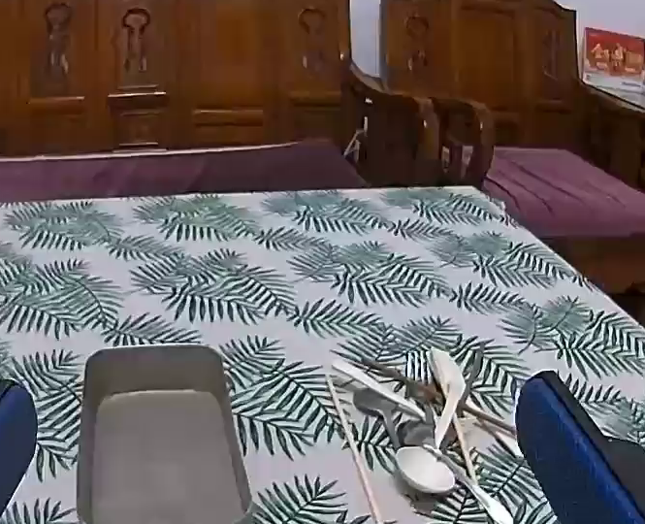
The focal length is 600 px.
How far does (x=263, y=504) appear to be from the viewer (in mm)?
450

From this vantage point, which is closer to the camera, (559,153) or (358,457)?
(358,457)

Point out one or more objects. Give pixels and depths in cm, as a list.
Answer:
- empty grey metal tray (164,456): 47.9 cm

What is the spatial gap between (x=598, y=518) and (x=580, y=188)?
4.932ft

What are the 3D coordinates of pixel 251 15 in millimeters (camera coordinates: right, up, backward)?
(-190, 680, -1542)

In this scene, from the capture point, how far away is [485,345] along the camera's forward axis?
2.190 ft

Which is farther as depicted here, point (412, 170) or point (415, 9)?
point (415, 9)

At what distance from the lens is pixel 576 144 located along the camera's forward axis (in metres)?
1.841

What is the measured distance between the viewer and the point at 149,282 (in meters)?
0.732

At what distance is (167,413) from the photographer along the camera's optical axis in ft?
1.725

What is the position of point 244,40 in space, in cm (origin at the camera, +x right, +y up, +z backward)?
(-20.9, 60.8, -155.3)

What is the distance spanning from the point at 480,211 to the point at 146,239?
572mm

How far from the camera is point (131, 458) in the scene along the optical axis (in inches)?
18.56

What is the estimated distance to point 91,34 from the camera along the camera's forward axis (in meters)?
1.439

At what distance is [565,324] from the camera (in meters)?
0.720

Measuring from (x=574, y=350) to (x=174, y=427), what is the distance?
46.1cm

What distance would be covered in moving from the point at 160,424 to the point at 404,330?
0.304 m
